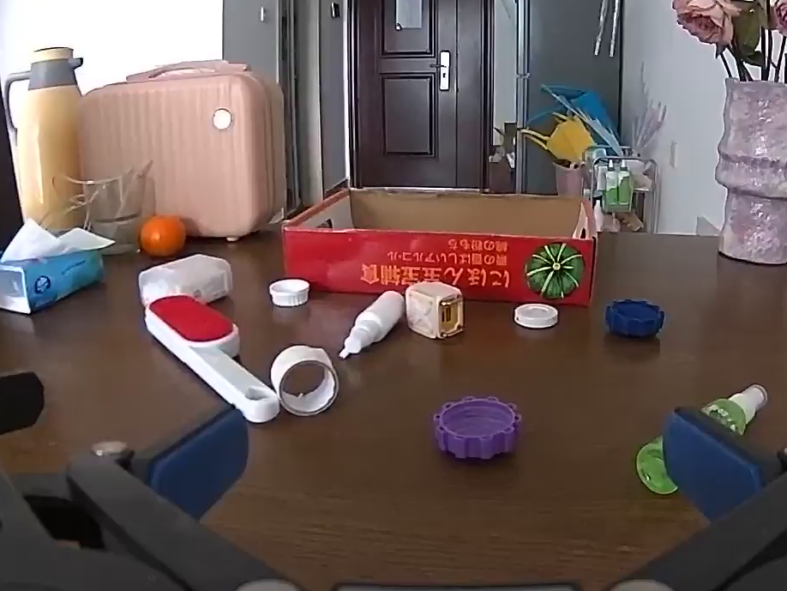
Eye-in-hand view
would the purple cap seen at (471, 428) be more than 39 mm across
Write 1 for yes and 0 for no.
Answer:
1
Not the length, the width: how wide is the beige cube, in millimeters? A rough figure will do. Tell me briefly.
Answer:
About 51 mm across.
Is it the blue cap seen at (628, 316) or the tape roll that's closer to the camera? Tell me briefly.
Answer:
That's the tape roll.
